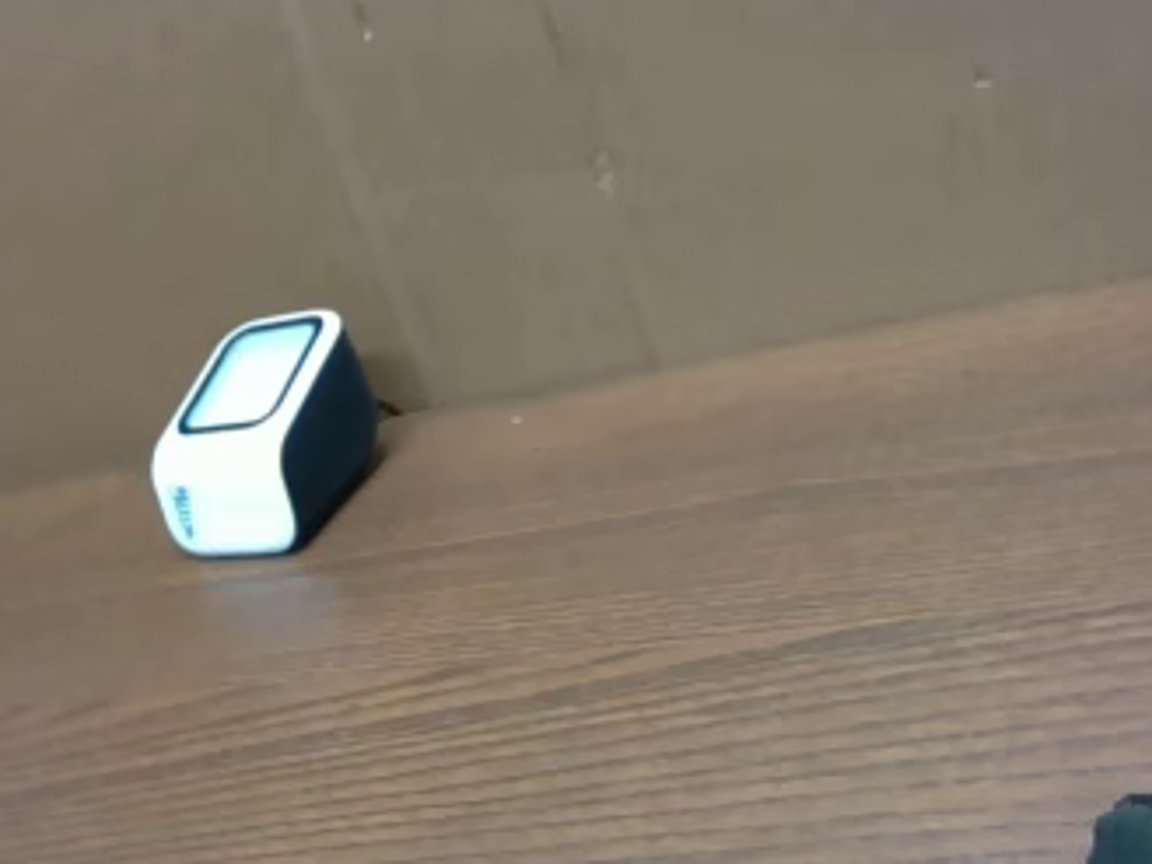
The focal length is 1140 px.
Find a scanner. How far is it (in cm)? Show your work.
Position in the image: (267, 438)
Edges: (162, 433), (376, 433)
Size in pixels = 376 - 162 = 214 px
Real size: about 11.5 cm
Depth = focal length * real size / size in pixels = 1140 * 11.5 / 214 = 61.3 cm
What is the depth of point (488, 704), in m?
0.424
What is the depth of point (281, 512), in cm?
57.8
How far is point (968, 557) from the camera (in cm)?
41.4
